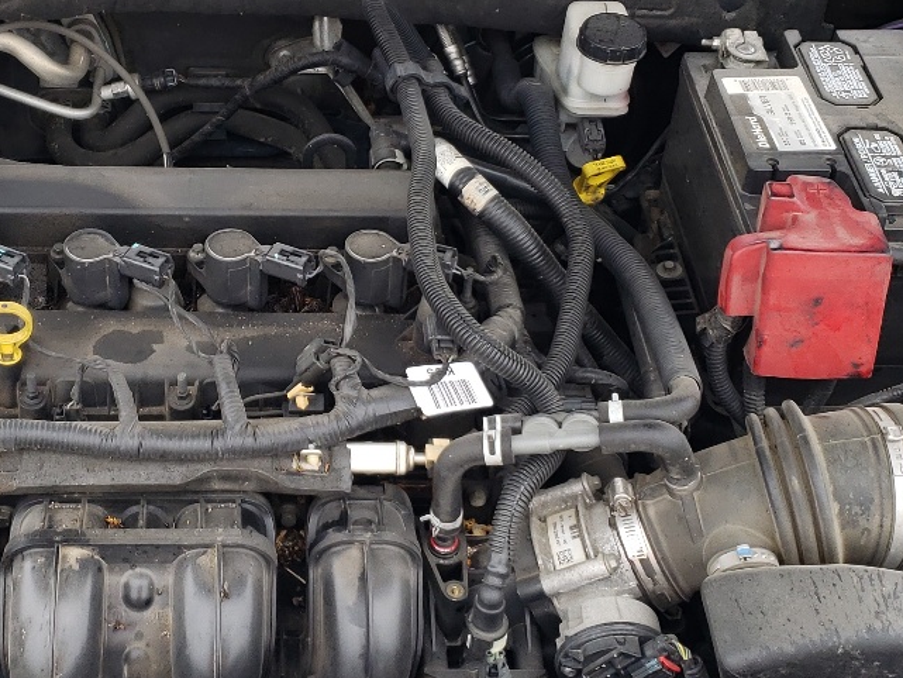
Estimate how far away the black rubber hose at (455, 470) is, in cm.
103.4
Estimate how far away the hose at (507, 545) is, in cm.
103.4
